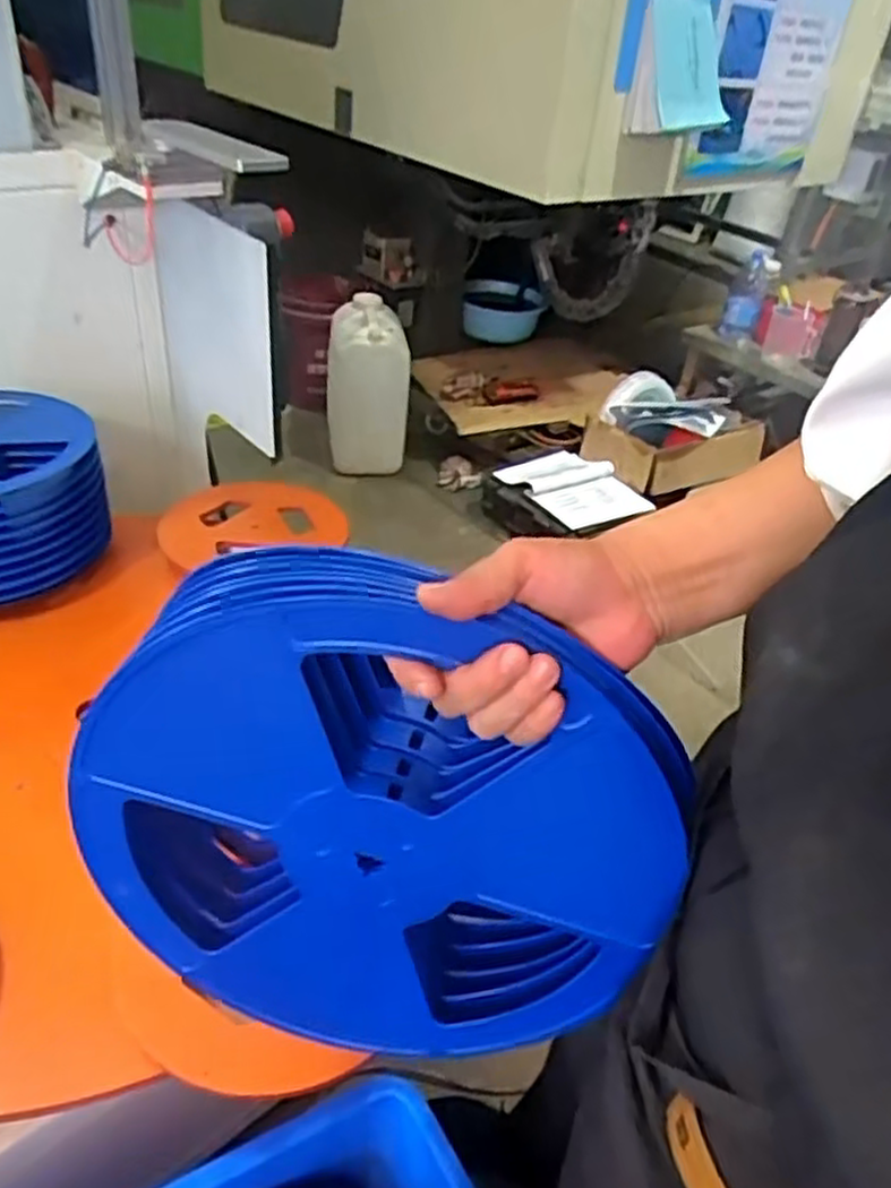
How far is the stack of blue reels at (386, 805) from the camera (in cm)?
46.2
